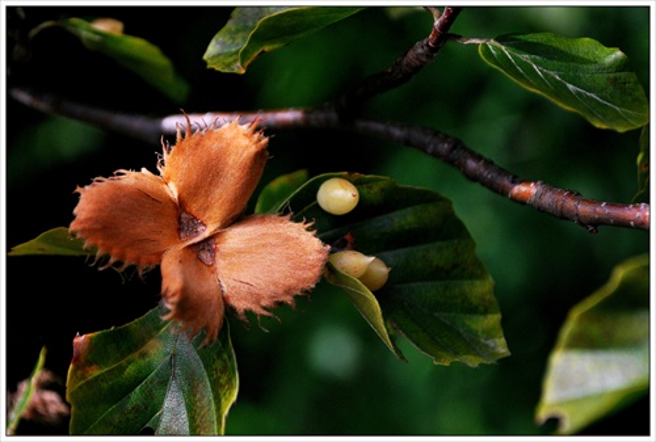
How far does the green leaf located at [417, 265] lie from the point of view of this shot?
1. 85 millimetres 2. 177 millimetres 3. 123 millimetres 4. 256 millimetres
4
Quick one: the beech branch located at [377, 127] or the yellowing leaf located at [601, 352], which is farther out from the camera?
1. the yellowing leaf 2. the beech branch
2
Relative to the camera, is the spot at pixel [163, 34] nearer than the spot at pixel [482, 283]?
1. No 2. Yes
1
